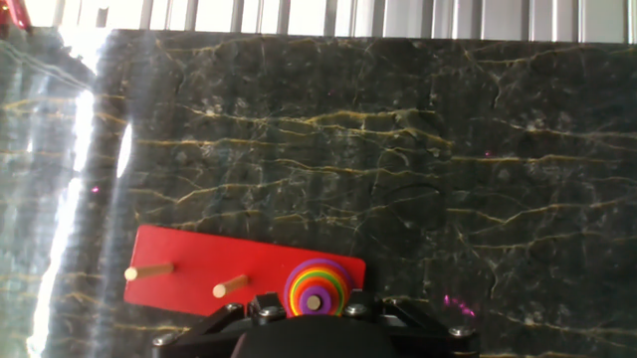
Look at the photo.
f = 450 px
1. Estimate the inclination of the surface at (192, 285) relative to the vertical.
~89 deg
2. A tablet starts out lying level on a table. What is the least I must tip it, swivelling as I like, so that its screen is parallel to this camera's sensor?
~8 deg
